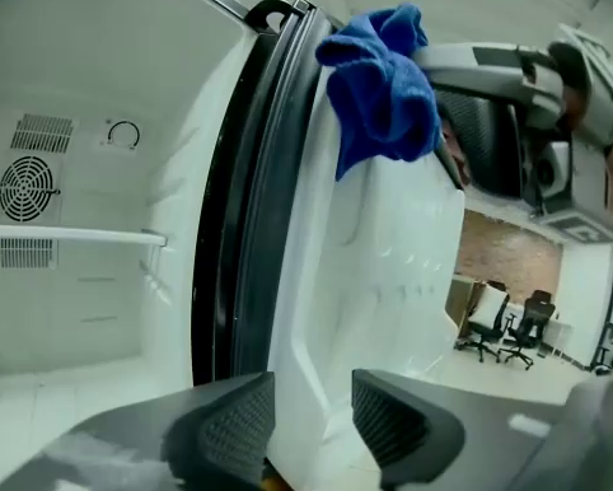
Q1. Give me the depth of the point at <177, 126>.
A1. Looks like 0.161m.

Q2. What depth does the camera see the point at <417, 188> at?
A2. Looks like 0.217m.

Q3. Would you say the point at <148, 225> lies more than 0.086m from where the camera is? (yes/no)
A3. Yes

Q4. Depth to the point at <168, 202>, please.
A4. 0.140m or so.

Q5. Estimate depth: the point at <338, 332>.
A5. Maybe 0.161m.

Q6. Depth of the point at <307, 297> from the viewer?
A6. The camera is 0.113m from the point at <307, 297>.

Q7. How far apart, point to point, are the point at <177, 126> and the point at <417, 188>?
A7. It's about 0.274m.

